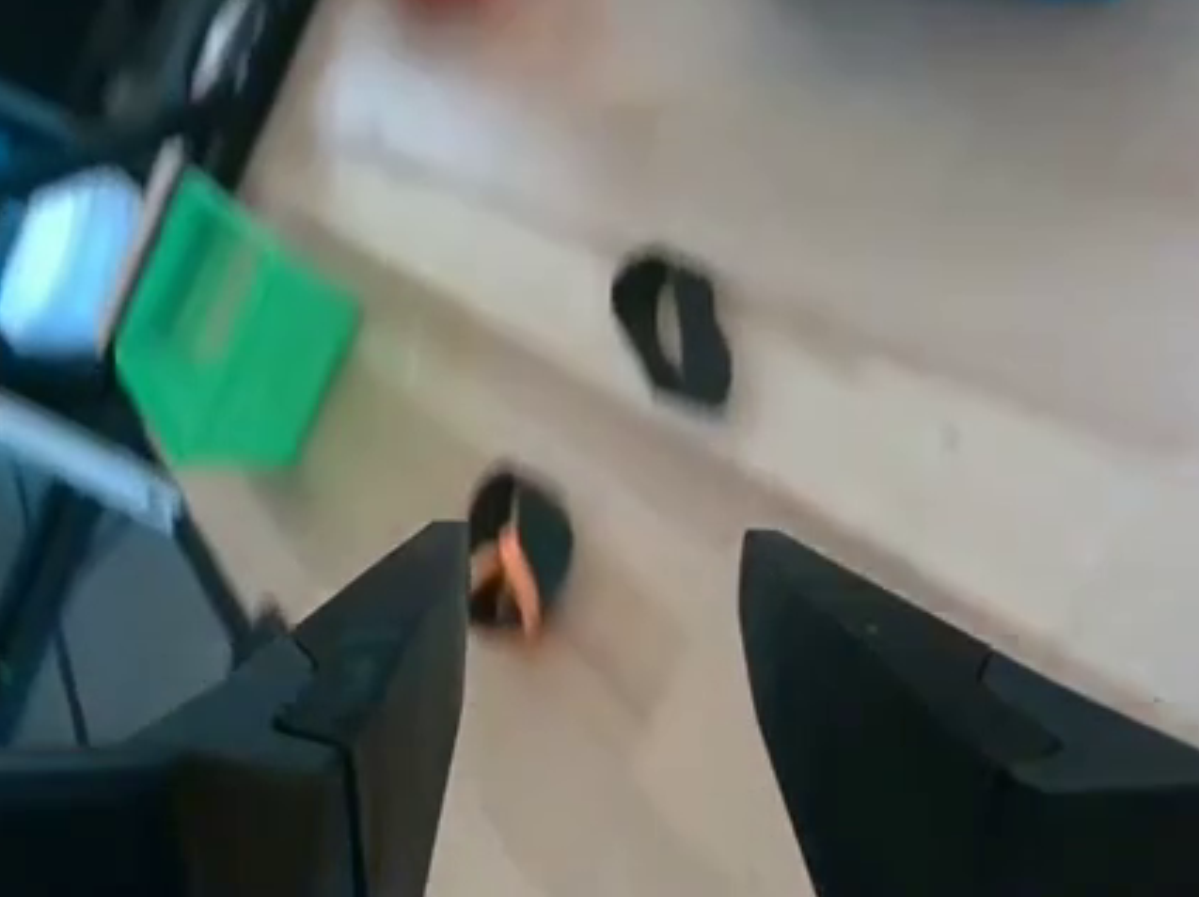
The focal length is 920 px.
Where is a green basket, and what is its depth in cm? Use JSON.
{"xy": [244, 325], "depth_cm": 39.7}
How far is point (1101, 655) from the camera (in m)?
0.184
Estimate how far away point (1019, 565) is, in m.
0.199
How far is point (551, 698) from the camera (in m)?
0.289
